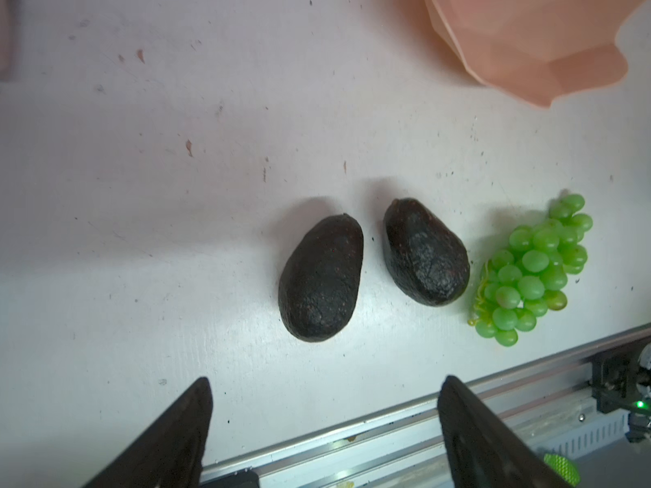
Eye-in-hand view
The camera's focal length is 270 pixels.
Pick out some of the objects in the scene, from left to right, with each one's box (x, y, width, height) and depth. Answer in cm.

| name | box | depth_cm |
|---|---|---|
| dark avocado | [278, 214, 85, 128] | 18.1 |
| dark avocado | [384, 198, 86, 108] | 20.3 |
| green grape bunch | [468, 194, 125, 153] | 23.1 |
| bright green ball | [475, 321, 23, 17] | 24.7 |
| bright green ball | [491, 249, 24, 21] | 26.4 |
| bright green ball | [492, 308, 26, 23] | 23.5 |
| bright green ball | [495, 330, 23, 17] | 24.2 |
| bright green ball | [495, 286, 27, 23] | 23.2 |
| bright green ball | [498, 264, 24, 21] | 24.0 |
| bright green ball | [509, 229, 22, 23] | 25.1 |
| bright green ball | [515, 309, 22, 23] | 23.5 |
| bright green ball | [517, 276, 28, 24] | 22.6 |
| bright green ball | [521, 250, 29, 23] | 23.6 |
| bright green ball | [524, 298, 24, 19] | 23.6 |
| bright green ball | [540, 266, 28, 25] | 22.9 |
| bright green ball | [544, 291, 24, 20] | 24.0 |
| bright green ball | [549, 203, 24, 17] | 29.0 |
| bright green ball | [561, 194, 24, 19] | 29.0 |
| bright green ball | [570, 214, 23, 18] | 27.6 |

